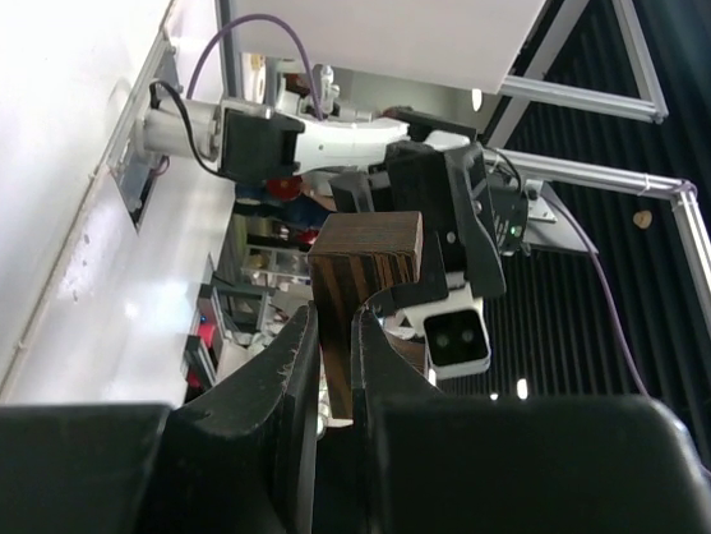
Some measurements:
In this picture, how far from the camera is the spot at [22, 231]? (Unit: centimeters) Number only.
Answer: 36.0
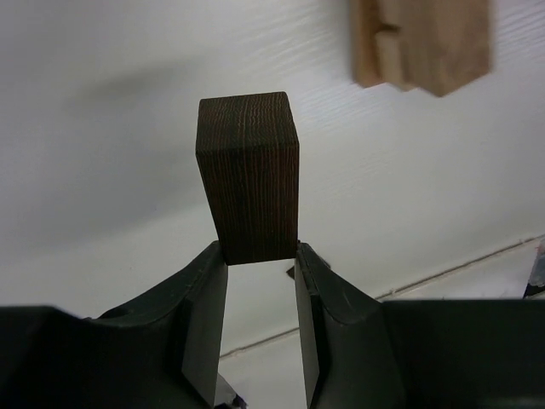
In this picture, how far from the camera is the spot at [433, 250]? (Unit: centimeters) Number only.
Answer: 35.9
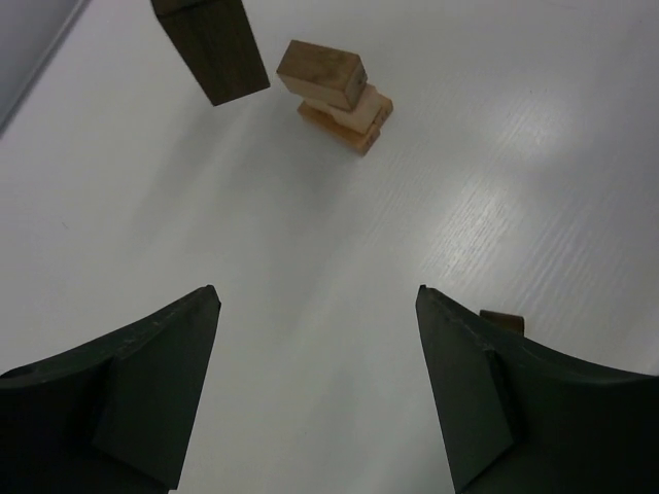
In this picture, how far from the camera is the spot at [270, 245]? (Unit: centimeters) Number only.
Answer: 35.3
